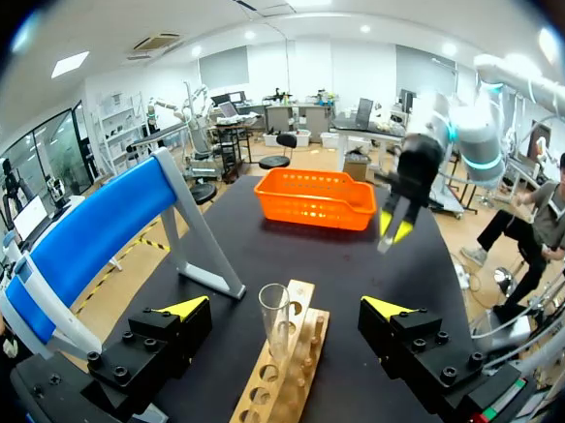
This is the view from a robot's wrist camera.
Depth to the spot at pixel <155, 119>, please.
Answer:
It's about 2.255 meters away.
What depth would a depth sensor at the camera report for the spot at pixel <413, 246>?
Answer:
0.423 meters.
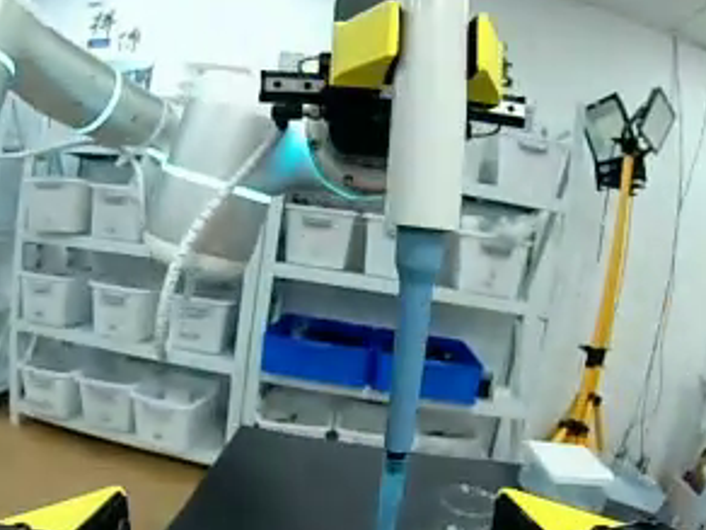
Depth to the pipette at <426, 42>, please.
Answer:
It's about 0.153 meters away.
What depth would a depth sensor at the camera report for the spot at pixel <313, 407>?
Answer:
2.180 meters.
